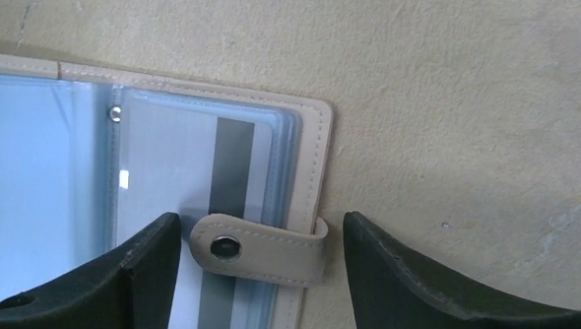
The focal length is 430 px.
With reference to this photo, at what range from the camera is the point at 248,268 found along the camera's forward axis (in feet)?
0.502

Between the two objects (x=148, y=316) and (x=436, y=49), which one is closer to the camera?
(x=148, y=316)

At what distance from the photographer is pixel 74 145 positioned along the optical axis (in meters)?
0.154

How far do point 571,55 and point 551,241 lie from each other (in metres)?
0.060

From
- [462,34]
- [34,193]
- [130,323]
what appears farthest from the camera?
[34,193]

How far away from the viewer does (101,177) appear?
6.26 inches

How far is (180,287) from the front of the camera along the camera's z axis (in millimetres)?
162

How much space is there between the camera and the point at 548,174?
0.143m

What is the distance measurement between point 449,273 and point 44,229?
147 millimetres

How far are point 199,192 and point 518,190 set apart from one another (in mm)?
110

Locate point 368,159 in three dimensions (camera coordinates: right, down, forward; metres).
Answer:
(0.027, -0.002, 0.150)

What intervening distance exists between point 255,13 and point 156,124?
2.06 inches

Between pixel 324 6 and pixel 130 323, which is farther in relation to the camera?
pixel 324 6

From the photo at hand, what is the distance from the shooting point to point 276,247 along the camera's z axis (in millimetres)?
152

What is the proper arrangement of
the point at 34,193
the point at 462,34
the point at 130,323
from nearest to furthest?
the point at 130,323 → the point at 462,34 → the point at 34,193

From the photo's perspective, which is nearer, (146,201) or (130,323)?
(130,323)

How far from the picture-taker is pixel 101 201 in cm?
16.1

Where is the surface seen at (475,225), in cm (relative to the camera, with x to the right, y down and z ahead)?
(6.3, 2.1, 14.9)

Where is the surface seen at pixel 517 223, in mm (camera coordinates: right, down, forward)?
(76, 20, 147)

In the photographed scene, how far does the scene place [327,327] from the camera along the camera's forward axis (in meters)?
0.165

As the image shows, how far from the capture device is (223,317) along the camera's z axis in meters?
0.164

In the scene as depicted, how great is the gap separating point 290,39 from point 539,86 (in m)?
0.080

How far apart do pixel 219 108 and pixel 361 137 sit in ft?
0.165
